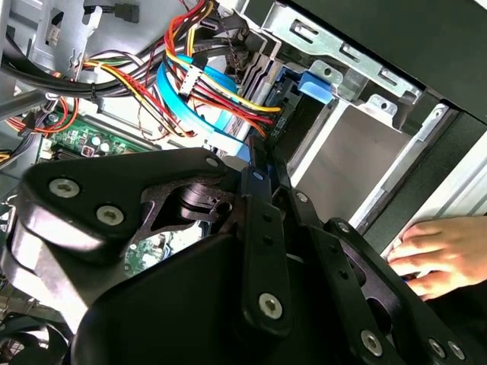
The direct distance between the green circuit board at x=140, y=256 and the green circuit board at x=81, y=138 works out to 15.5 cm.
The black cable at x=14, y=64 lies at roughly 18.4 cm from the camera.
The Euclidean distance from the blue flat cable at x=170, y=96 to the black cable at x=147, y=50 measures 15.9 cm.
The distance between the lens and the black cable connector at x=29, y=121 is 24.5 cm.
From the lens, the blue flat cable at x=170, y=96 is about 14.5 cm away.
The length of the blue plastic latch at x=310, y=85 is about 1.7 cm.
